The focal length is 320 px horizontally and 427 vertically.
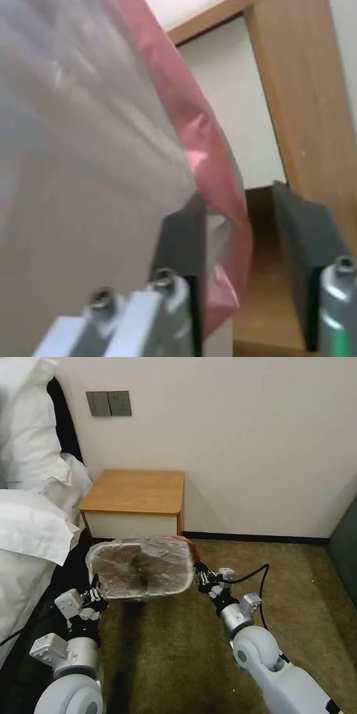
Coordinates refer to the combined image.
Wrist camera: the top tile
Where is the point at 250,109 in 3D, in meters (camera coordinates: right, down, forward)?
(0.080, -0.058, 0.350)

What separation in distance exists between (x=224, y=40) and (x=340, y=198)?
0.30 m

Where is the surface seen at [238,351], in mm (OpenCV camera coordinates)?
(104, 224, 544)

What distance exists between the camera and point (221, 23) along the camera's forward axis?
1.041 feet

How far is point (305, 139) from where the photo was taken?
0.38 m

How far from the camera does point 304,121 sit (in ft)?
1.27

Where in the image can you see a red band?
(191, 111)

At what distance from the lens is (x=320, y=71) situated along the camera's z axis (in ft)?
1.52

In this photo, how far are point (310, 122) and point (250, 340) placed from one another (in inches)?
11.04

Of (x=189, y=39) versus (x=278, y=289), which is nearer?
(x=189, y=39)

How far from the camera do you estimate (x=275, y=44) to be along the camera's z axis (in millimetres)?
336

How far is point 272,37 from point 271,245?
1.280 feet

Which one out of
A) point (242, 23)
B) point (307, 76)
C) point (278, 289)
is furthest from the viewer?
point (278, 289)

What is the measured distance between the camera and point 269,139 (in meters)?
0.35

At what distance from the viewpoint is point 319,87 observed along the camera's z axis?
447mm

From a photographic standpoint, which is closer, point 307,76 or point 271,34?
point 271,34

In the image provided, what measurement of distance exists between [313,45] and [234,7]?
0.648 ft

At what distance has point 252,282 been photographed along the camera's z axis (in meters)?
0.60
